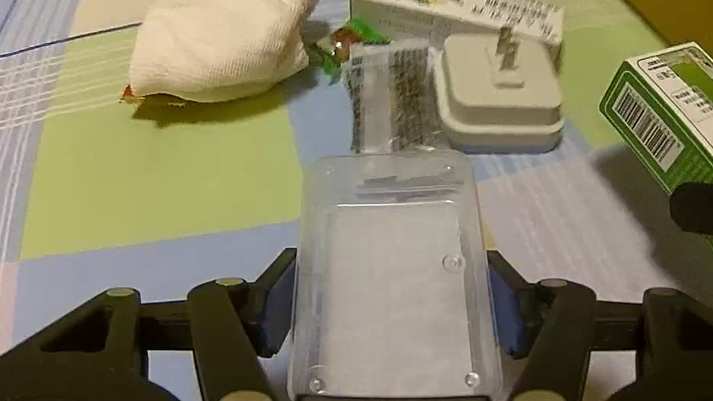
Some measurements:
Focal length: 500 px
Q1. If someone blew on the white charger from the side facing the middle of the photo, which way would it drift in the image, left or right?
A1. Right.

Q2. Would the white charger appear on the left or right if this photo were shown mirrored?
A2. Left.

